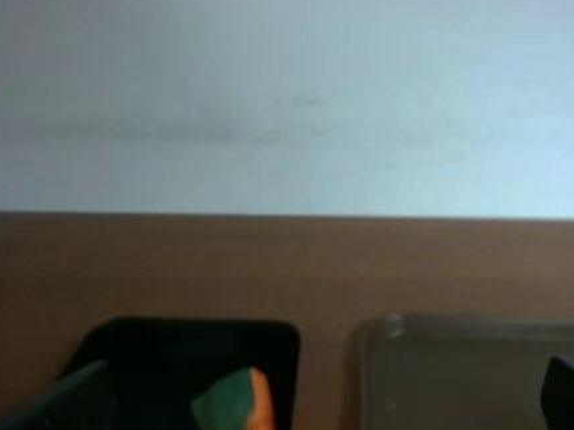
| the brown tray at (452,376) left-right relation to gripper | right |
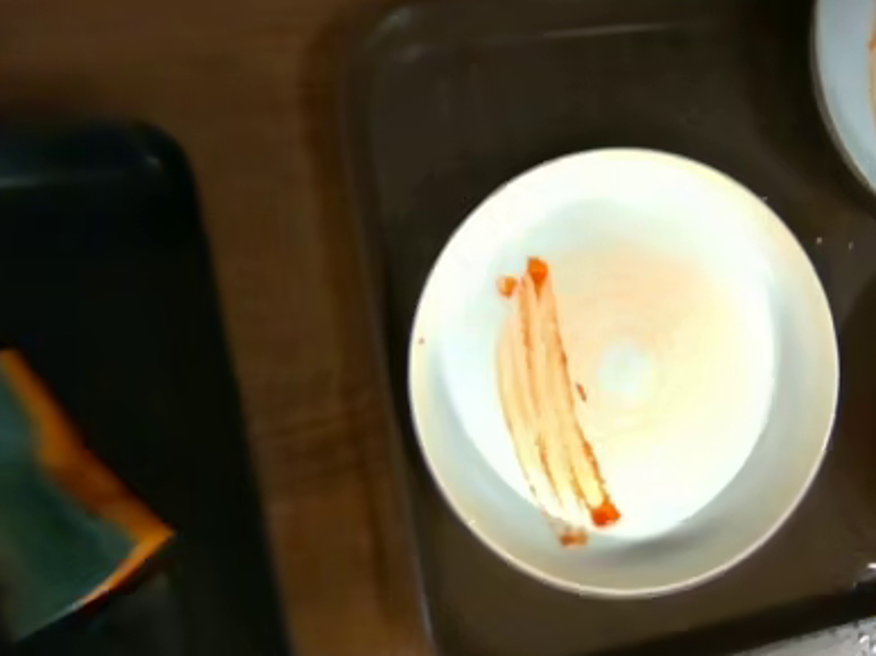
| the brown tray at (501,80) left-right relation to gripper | left |
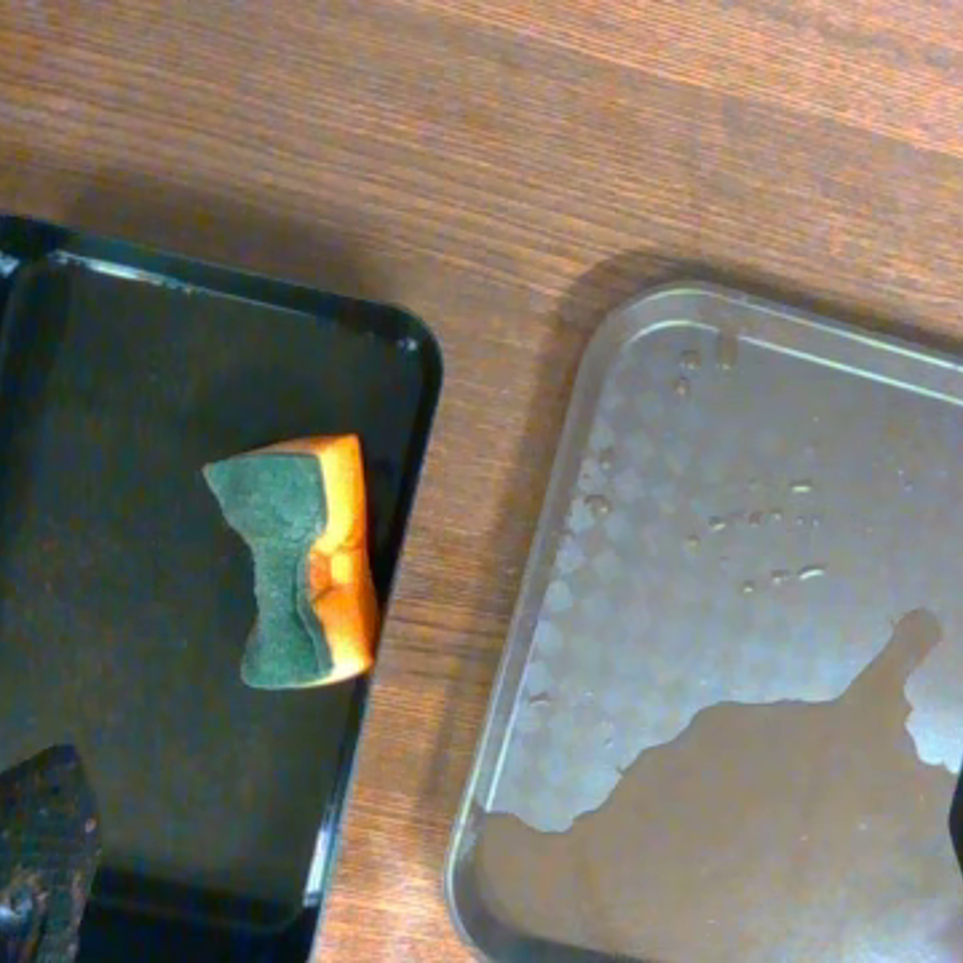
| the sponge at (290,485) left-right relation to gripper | left |
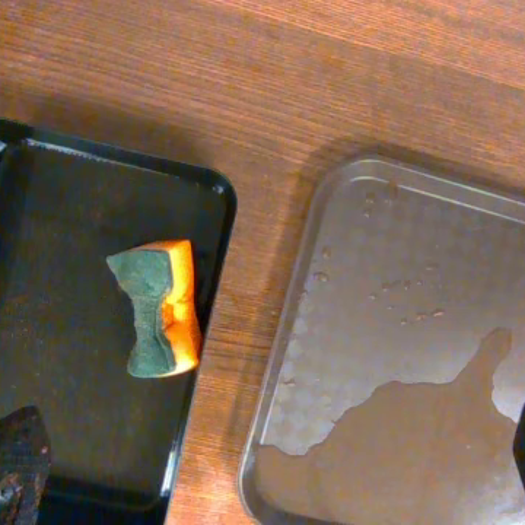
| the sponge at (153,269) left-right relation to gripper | left |
